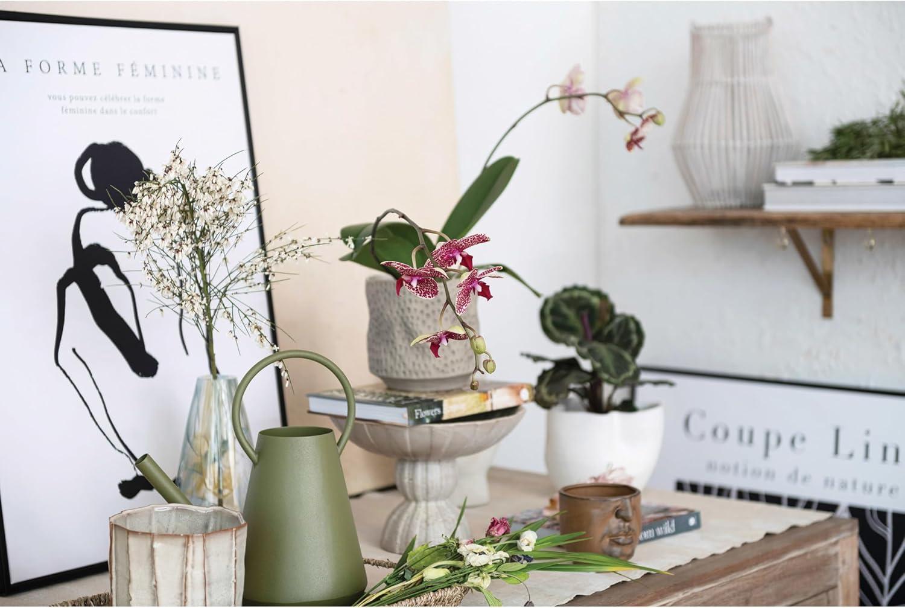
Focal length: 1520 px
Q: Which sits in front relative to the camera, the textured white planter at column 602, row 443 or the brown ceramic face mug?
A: The brown ceramic face mug.
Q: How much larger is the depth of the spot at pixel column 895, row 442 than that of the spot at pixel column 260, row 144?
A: Approx. 0.41 m.
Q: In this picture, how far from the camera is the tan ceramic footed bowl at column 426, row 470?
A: Approx. 1.76 m.
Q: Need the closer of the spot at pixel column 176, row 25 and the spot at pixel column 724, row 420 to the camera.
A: The spot at pixel column 176, row 25.
